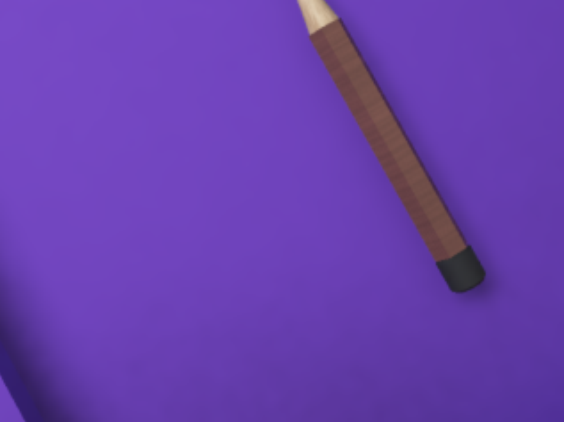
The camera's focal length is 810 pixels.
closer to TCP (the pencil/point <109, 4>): the pencil
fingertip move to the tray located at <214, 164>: left by 2 centimetres / up by 2 centimetres / forward by 9 centimetres
